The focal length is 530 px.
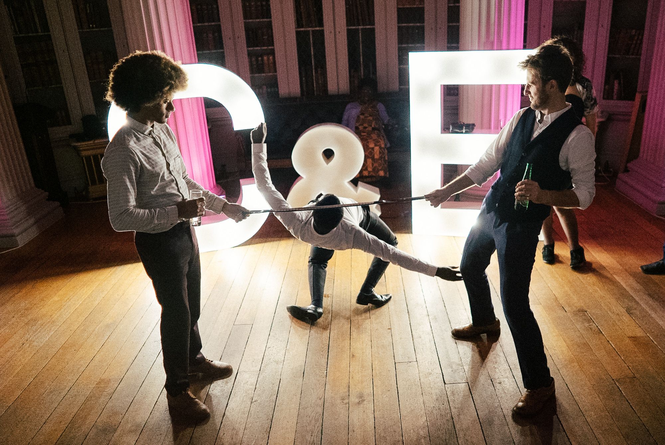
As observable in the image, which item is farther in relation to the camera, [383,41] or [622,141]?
[383,41]

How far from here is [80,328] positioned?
3.30m

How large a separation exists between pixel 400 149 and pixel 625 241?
291 centimetres

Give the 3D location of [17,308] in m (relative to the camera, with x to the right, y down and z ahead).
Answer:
(-2.14, 0.59, 3.61)

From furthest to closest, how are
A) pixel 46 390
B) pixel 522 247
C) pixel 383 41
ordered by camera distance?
pixel 383 41 > pixel 46 390 > pixel 522 247

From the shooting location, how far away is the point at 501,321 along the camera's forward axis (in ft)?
9.96

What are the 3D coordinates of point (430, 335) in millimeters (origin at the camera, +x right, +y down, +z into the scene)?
(542, 629, 2955)

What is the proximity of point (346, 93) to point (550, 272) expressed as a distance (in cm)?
427

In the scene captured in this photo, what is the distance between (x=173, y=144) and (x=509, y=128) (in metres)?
1.48

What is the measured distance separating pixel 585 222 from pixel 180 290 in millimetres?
3553

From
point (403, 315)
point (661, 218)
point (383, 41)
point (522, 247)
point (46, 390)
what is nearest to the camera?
point (522, 247)

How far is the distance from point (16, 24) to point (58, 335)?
14.2 ft

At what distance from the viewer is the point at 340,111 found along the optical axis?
7059mm

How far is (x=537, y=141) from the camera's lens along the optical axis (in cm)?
209

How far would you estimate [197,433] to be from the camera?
2.34 metres

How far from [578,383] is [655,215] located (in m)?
2.67

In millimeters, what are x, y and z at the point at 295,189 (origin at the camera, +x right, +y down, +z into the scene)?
(-255, -230, 3652)

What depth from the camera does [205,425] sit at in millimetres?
2385

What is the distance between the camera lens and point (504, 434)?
221 centimetres

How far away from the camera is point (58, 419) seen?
97.7 inches

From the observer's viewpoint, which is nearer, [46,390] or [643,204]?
[46,390]

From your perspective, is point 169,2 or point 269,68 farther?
point 269,68

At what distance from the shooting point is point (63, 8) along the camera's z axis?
19.3 ft
